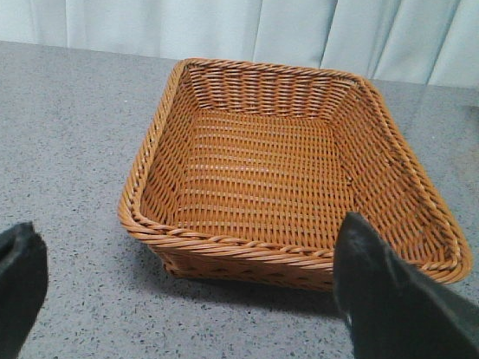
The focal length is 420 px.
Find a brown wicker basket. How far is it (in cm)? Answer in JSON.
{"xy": [271, 175], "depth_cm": 43.5}
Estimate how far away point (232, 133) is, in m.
0.503
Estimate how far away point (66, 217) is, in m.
0.375
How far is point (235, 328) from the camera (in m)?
0.296
